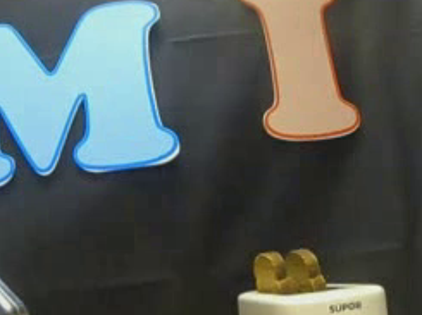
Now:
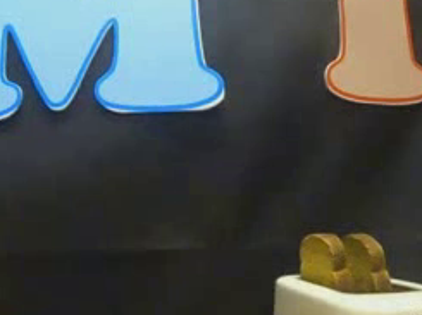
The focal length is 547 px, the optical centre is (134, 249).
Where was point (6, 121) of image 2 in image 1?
[3, 187]
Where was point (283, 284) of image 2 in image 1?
[243, 298]
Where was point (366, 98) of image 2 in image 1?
[301, 137]
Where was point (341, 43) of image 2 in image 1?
[275, 92]
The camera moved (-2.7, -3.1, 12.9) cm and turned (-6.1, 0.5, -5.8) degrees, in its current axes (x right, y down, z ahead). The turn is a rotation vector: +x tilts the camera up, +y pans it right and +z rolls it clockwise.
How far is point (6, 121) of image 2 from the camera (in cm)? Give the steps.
Match in image 1: (3, 187)
Lens distortion: too large to triangulate
Estimated depth ≈ 63.5 cm
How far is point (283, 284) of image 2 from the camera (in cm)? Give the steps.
Match in image 1: (243, 298)
Lens distortion: too large to triangulate
Estimated depth ≈ 55.4 cm
